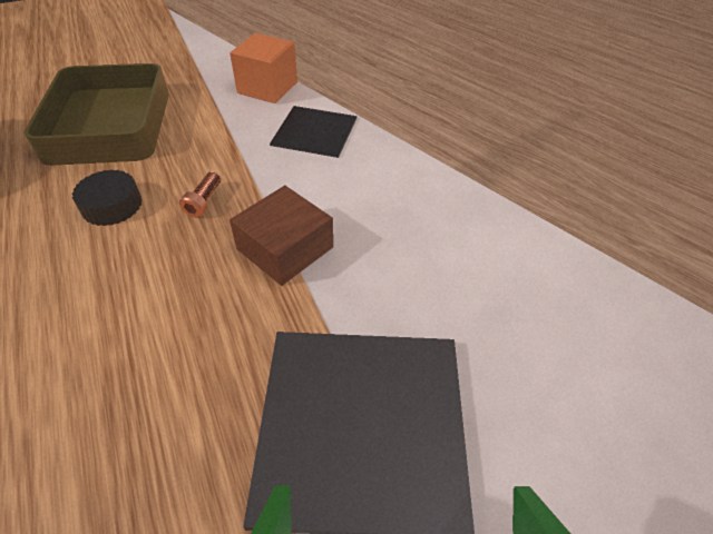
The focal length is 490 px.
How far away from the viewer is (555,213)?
1.432 m

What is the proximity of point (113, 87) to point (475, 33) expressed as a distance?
211.7 cm

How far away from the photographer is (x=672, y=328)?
0.257 metres

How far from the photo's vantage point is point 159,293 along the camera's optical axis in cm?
26.5

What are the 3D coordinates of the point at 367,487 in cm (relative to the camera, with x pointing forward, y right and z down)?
(19.7, 0.4, 8.9)

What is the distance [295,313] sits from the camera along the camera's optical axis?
0.258 metres

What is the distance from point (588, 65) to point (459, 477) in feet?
7.277

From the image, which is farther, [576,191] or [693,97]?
[693,97]

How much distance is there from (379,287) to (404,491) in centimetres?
10.8

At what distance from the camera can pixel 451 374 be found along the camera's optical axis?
230mm

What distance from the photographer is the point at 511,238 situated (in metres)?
0.297

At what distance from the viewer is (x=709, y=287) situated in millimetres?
1261

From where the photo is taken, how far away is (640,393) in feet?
0.764

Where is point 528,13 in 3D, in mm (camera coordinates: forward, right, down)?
(2319, 811, -1195)

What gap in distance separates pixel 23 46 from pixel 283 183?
0.310 m

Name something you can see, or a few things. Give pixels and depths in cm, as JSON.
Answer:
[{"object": "tile", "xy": [363, 436], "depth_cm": 21.1}, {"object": "tray", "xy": [99, 111], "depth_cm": 37.1}, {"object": "block", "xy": [283, 234], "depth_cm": 26.1}, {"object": "bolt", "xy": [199, 196], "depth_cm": 29.5}, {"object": "cap", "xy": [107, 197], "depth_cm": 29.3}]

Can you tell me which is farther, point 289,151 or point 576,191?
point 576,191

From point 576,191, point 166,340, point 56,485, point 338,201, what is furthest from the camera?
point 576,191
